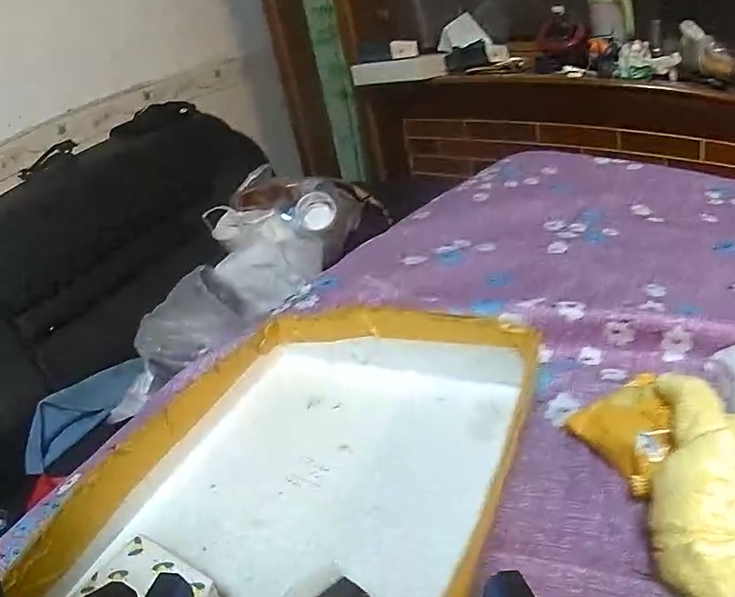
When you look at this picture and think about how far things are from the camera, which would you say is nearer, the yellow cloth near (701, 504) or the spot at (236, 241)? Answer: yellow cloth near (701, 504)
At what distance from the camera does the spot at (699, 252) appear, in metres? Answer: 0.465
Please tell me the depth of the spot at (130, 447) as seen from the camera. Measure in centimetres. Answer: 26.0
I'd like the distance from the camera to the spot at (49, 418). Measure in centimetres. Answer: 88.3
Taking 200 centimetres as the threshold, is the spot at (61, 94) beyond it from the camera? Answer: Nope
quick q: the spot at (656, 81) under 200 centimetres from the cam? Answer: Yep
